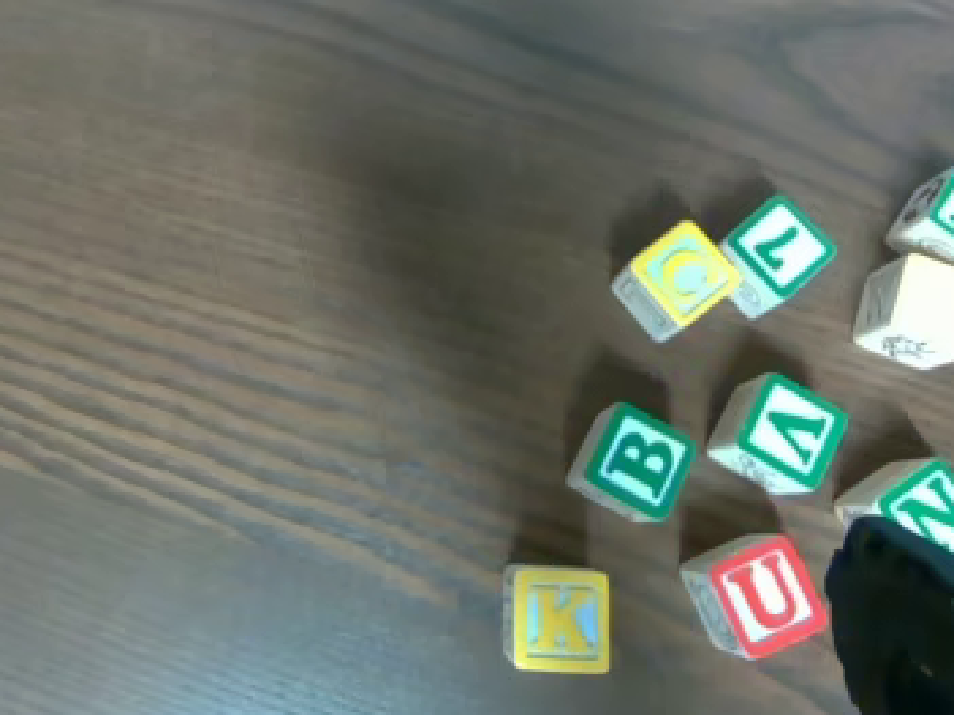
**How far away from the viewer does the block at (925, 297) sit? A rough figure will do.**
It's roughly 31 centimeters from the lens.

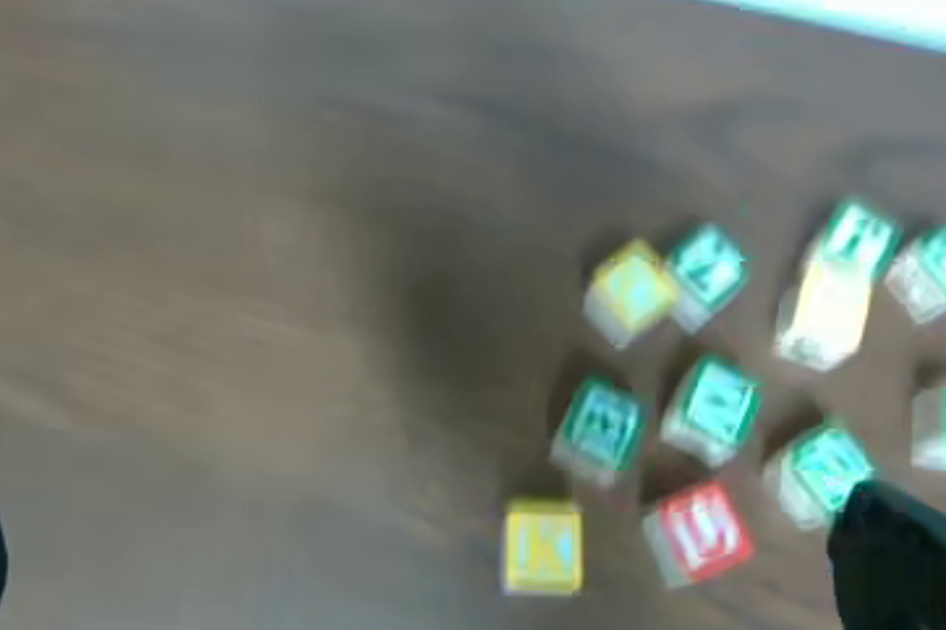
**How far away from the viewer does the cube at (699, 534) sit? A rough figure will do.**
It's roughly 35 centimeters from the lens.

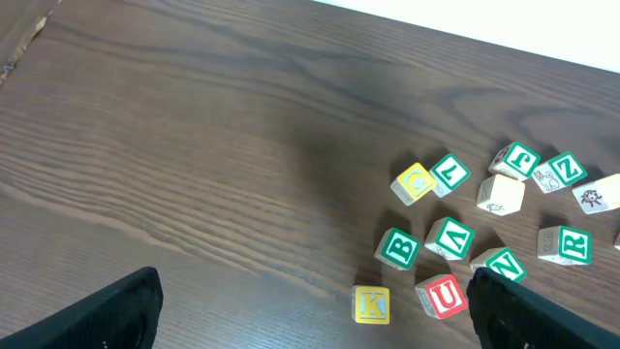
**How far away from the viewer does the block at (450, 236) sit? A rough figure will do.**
It's roughly 29 centimeters from the lens.

